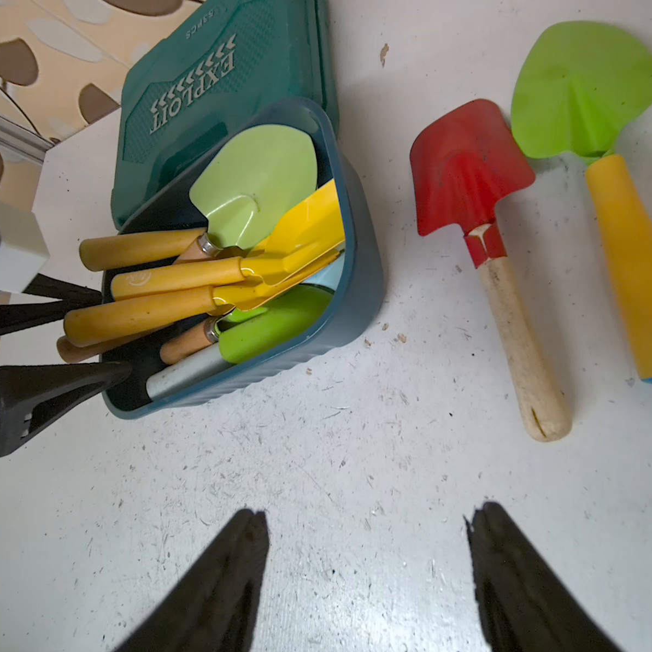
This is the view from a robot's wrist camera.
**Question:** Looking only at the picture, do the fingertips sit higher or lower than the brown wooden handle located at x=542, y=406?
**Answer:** Lower

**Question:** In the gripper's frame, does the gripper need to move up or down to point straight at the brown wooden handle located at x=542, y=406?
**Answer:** down

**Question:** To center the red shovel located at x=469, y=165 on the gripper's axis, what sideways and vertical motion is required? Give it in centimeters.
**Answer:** right by 6.2; up by 6.7

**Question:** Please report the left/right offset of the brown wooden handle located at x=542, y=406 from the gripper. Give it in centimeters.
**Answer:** right by 8.7

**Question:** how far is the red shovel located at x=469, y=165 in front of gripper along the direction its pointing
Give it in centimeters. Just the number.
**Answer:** 16.8

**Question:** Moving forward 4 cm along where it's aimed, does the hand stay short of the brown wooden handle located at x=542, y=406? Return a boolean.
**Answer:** True

